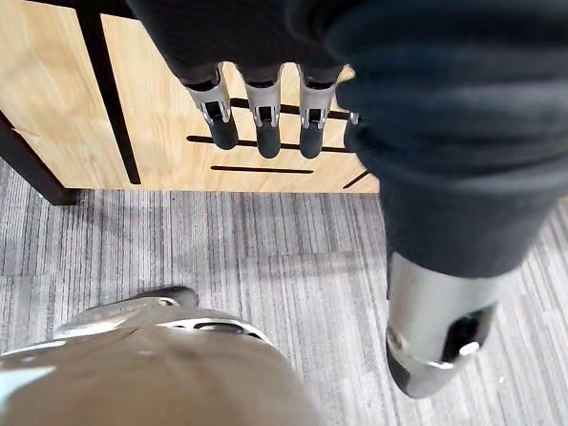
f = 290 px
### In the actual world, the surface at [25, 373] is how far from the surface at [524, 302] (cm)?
113.1

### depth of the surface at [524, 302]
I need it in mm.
844

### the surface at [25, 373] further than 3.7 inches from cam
yes

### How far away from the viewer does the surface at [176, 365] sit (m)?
0.125

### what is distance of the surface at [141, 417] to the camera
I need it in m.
0.109

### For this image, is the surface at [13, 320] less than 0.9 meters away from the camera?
yes

